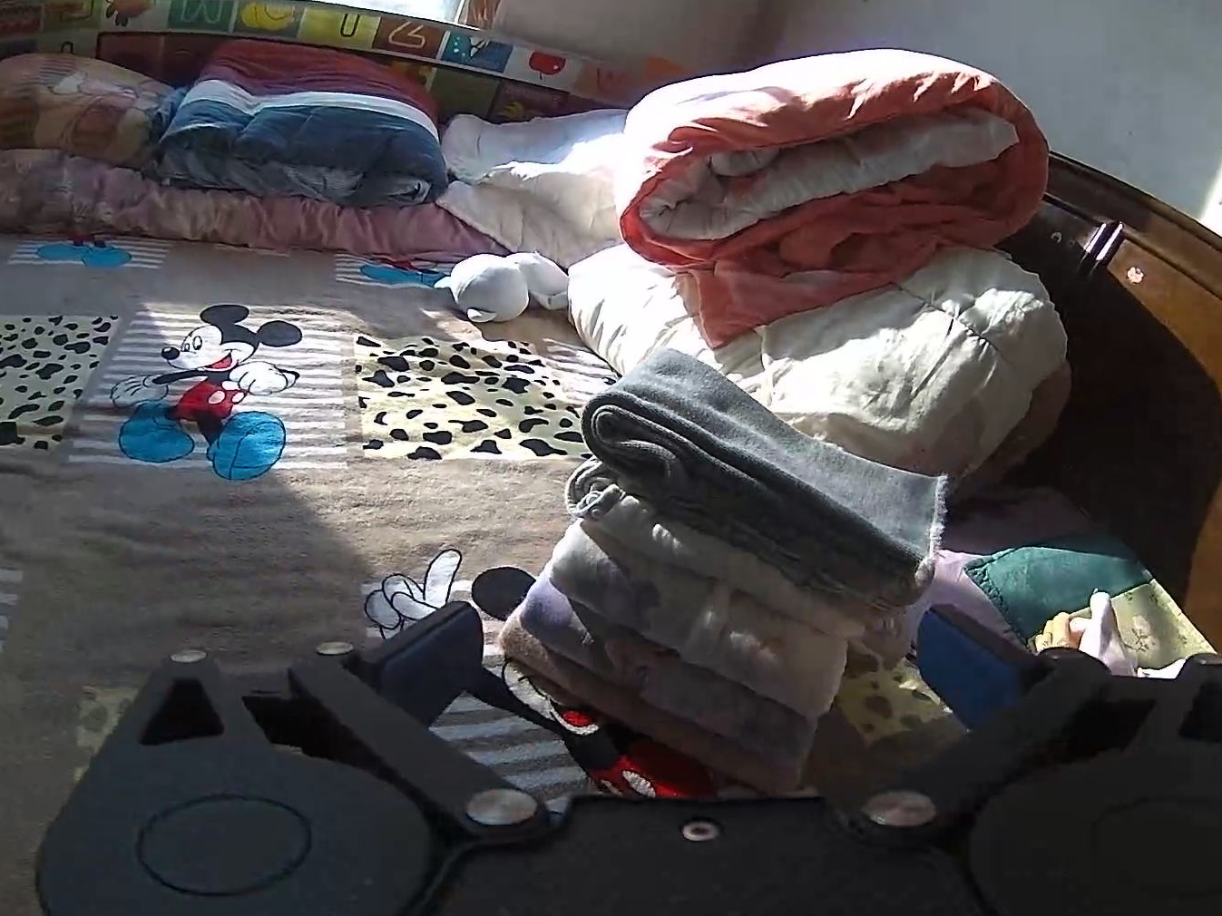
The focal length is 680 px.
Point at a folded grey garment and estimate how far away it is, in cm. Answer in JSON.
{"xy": [754, 468], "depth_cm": 42.3}
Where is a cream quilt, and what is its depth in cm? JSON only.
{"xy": [899, 350], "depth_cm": 73.3}
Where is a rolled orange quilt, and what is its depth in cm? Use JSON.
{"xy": [835, 178], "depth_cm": 77.7}
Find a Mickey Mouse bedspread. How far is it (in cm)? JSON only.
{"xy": [200, 377], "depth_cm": 60.7}
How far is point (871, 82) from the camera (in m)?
0.74
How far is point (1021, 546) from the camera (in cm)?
72.0
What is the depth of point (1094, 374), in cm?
86.6
